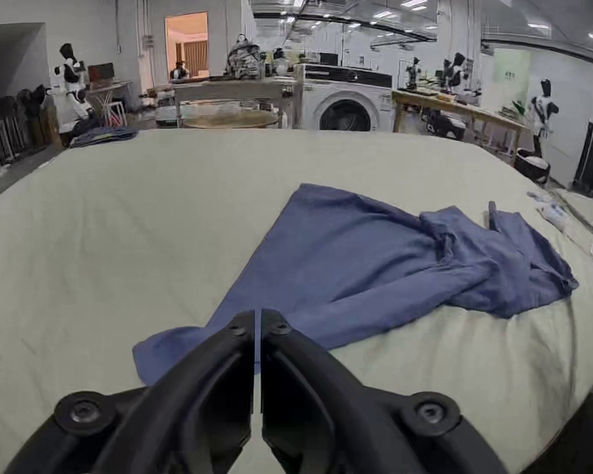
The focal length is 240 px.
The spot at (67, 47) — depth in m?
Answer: 1.50 meters
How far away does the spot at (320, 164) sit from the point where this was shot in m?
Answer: 0.64 meters
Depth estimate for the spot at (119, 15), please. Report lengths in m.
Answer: 2.84 meters
